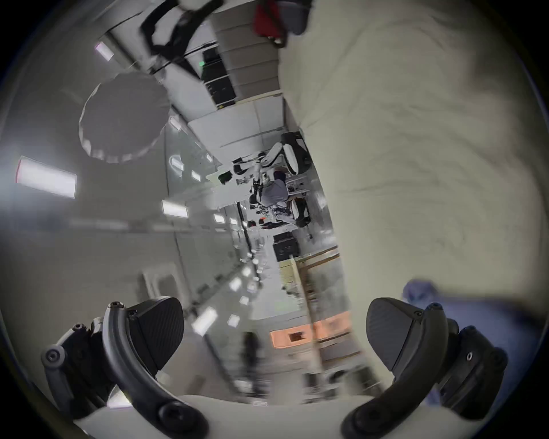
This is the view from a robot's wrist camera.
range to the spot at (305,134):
89.7 cm
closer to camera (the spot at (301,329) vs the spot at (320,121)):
the spot at (320,121)
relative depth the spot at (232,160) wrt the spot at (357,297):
299.3 cm
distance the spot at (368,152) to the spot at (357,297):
87.1 cm
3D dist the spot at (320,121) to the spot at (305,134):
28.6 cm
